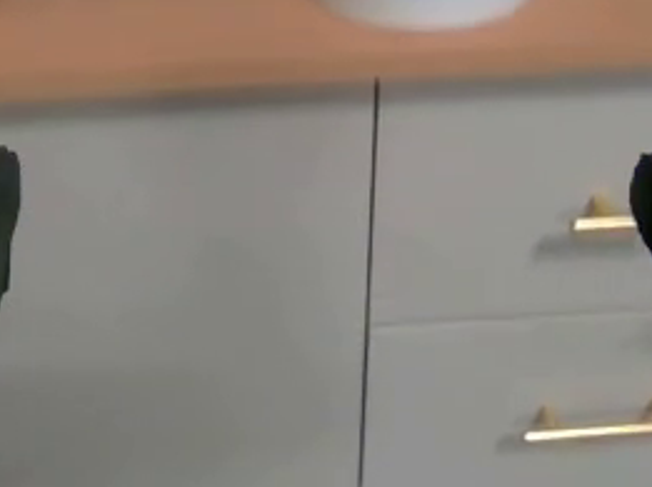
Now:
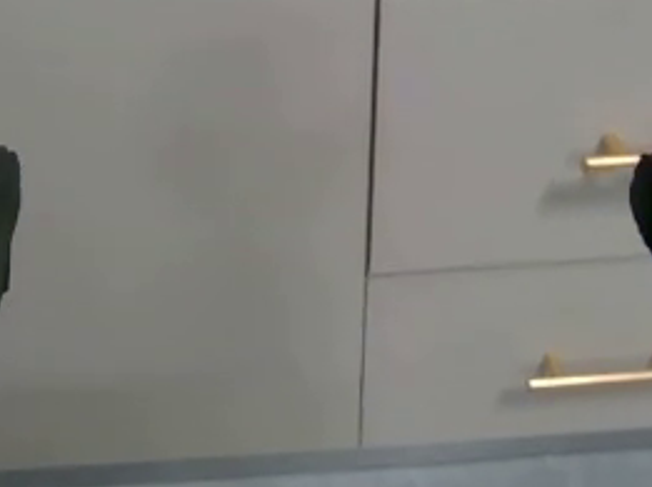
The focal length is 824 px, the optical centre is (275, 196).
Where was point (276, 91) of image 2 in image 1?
[292, 390]
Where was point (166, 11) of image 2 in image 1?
[211, 346]
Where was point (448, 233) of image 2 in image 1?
[424, 470]
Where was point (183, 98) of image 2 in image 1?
[222, 394]
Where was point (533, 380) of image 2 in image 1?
out of view
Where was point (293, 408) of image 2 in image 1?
out of view
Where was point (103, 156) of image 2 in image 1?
[160, 426]
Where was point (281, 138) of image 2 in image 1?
[295, 416]
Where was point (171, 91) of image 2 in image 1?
[213, 390]
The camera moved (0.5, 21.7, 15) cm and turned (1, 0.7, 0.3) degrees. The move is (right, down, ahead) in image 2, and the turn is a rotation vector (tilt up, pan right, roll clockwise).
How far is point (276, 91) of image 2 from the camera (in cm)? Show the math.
In image 1: (292, 390)
Lens distortion: small
Corrected for the turn = (292, 390) rotated by (-1, -0.7, -0.3) degrees = (283, 405)
Disparity in y = 405 - 91 = 314 px
Pixels from centre = 405 - 196 = 209 px
Depth = (focal length * move down - pixels from centre * move ahead) / disparity = (824 * 21.7 - 209 * 15) / 314 = (17880.8 - 3135) / 314 = 14745.8 / 314 = 47.0 cm
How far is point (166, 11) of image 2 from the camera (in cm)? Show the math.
In image 1: (211, 346)
Lens distortion: small
Corrected for the turn = (211, 346) rotated by (-1, -0.7, -0.3) degrees = (201, 361)
Disparity in y = 361 - 11 = 350 px
Pixels from centre = 361 - 196 = 165 px
Depth = (focal length * move down - pixels from centre * move ahead) / disparity = (824 * 21.7 - 165 * 15) / 350 = (17880.8 - 2475) / 350 = 15405.8 / 350 = 44.0 cm
